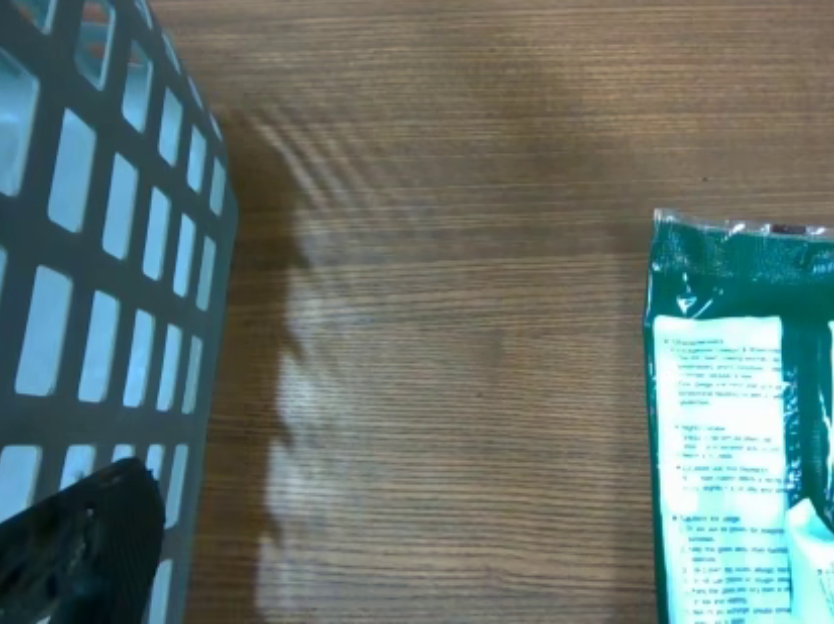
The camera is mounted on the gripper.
Q: To get my fingers lined up with the dark grid-walled basket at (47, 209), which way and how far do I move sideways? Measure in millimetres. Positive means right.
A: -100
Q: Please say whether the packet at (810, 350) lies to the right of the robot's hand. True or false?
A: True.
Q: For alignment with the dark grid-walled basket, how much vertical motion in the tool frame does the gripper need? Measure in millimetres. Positive means up.
A: 20
